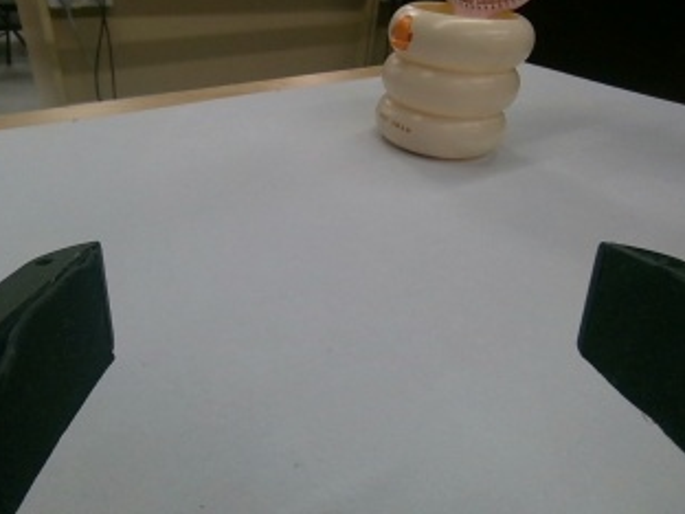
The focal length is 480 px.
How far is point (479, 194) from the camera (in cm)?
32.6
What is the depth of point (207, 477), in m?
0.150
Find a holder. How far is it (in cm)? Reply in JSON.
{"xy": [453, 80], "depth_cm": 33.1}
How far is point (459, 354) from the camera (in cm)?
20.0
